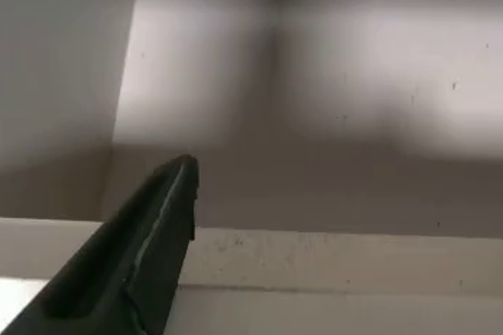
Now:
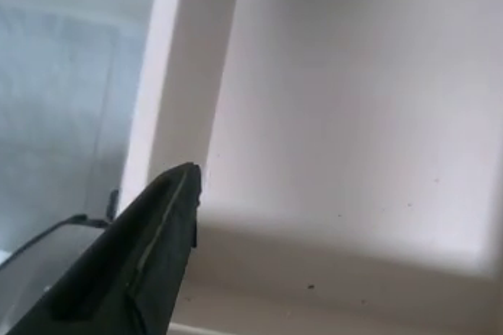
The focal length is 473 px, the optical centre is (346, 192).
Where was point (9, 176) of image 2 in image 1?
out of view
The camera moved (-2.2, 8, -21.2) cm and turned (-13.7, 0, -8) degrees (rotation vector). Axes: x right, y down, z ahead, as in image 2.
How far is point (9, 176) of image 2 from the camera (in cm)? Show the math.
Same point in image 1: out of view, so can't triangulate
Depth by eye ≈ 88.2 cm
